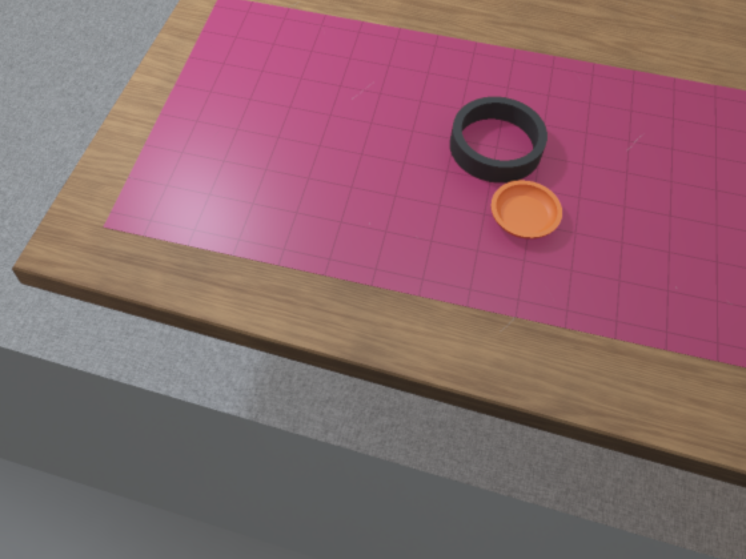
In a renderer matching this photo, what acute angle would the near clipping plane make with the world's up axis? 58°.
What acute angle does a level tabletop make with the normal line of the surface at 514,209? 90°.
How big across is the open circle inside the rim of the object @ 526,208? 5.7 cm.
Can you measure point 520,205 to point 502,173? 3.5 cm.
